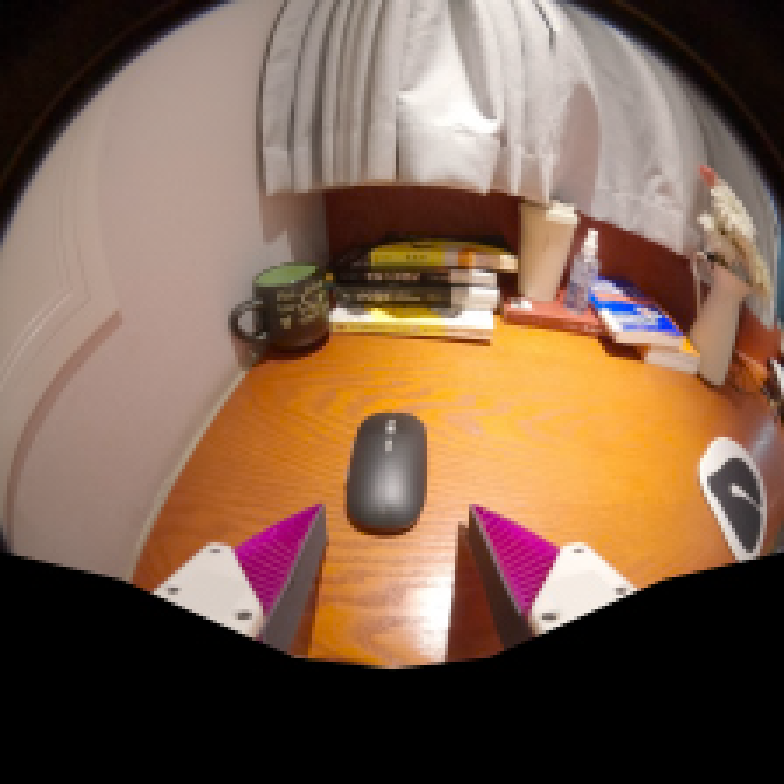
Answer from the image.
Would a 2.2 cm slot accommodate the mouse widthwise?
No.
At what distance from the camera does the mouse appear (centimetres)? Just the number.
21.1
